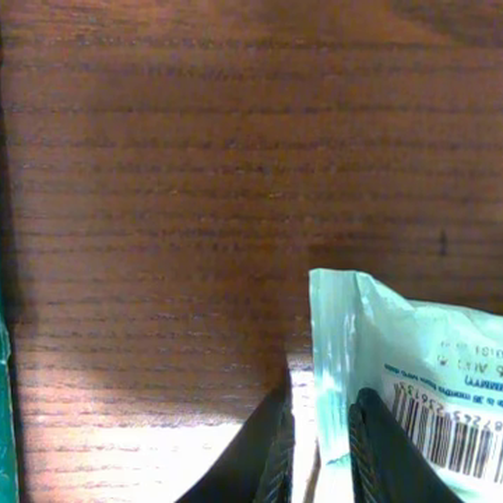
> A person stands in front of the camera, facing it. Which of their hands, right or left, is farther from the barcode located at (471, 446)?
Right
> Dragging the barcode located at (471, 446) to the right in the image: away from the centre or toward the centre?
Away from the centre
